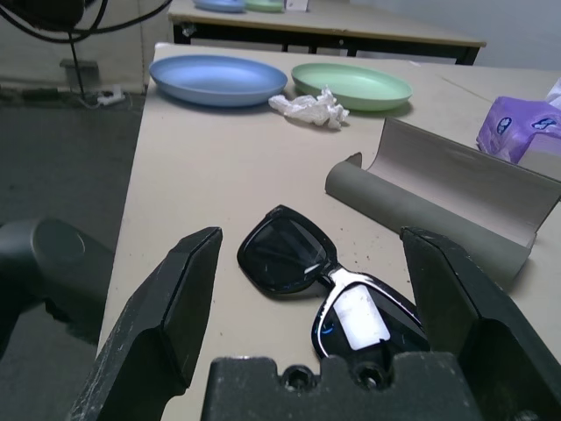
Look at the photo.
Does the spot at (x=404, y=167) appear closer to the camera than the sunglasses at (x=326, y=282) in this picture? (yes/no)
no
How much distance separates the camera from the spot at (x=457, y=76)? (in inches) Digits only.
30.2
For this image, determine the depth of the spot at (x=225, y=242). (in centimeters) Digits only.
22.7
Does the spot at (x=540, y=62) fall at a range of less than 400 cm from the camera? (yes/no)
yes
